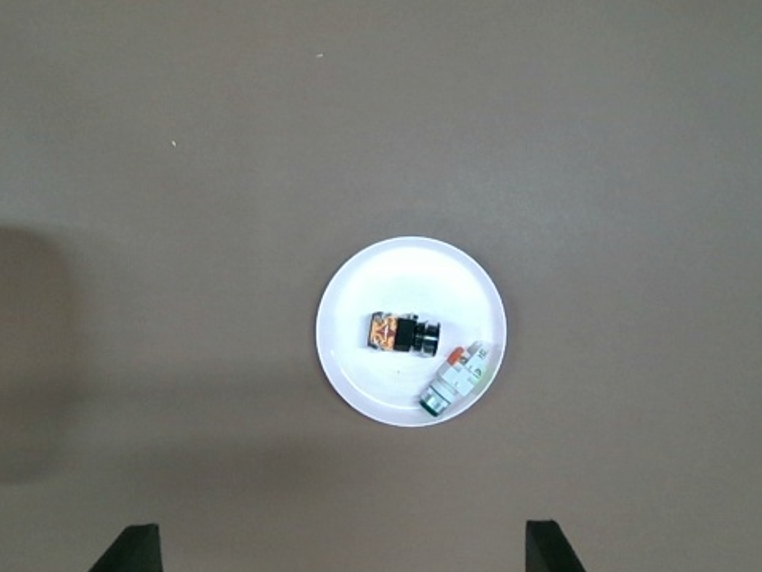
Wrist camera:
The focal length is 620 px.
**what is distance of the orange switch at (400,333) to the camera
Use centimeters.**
Roughly 58.8 centimeters from the viewpoint.

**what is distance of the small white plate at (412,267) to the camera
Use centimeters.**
Roughly 61.0 centimeters from the viewpoint.

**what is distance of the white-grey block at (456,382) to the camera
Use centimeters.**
Roughly 58.3 centimeters from the viewpoint.

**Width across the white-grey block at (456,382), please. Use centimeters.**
My estimate is 3.8 centimeters.

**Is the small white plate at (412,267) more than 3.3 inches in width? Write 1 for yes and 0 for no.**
1

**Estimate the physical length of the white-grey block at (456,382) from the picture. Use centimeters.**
Around 8.3 centimeters, longest side.

